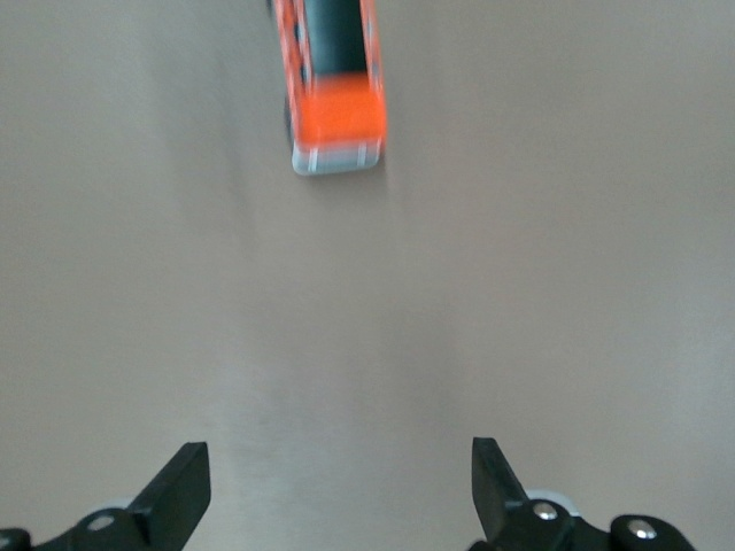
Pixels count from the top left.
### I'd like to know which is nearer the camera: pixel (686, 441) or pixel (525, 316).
pixel (525, 316)

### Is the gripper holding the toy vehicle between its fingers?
No, the toy vehicle is resting on the surface, away from the gripper's fingers.

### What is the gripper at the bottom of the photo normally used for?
It is used for grasping and moving objects.

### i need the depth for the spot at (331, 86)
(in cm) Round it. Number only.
21

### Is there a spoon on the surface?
No, there isn't.

